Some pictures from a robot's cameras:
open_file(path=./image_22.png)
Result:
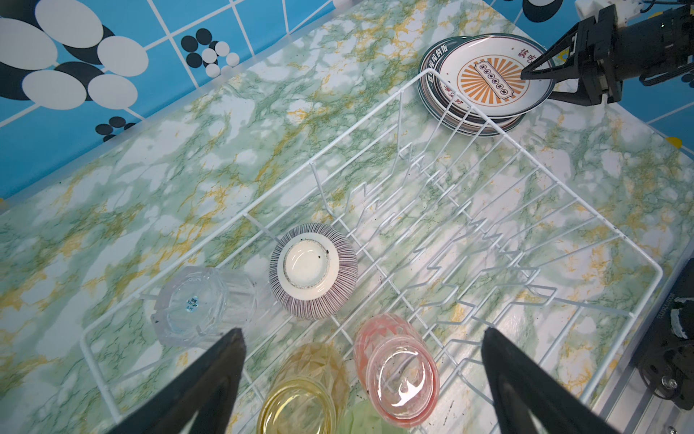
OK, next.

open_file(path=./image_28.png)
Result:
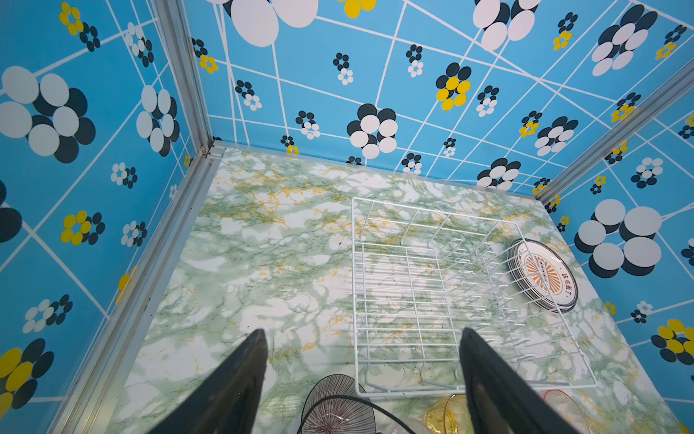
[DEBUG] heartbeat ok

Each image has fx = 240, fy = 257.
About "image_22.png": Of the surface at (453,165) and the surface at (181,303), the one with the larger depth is the surface at (453,165).
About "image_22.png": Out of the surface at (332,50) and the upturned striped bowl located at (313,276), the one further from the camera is the surface at (332,50).
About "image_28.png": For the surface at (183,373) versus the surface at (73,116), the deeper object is the surface at (183,373).
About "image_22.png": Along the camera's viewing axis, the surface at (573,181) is 40.9 centimetres out.
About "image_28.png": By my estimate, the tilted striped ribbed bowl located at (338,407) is 38.4 centimetres from the camera.
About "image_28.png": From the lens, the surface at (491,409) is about 7.7 centimetres away.
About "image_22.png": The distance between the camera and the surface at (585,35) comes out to 29.6 centimetres.
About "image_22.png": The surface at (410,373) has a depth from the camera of 21.2 centimetres.
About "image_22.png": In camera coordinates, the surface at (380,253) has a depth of 35.6 centimetres.
